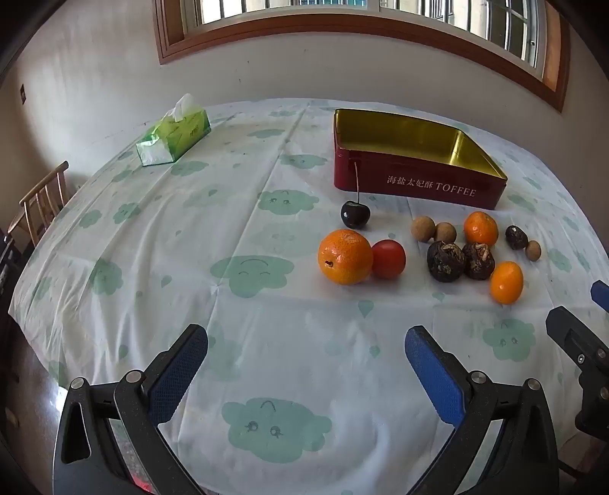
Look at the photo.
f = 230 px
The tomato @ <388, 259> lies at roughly 7 in from the camera.
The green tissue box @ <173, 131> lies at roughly 13 in from the camera.
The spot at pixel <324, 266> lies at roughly 7 in from the camera.
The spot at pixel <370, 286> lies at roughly 7 in from the camera.
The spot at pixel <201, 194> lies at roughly 11 in from the camera.
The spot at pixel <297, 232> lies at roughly 9 in from the camera.
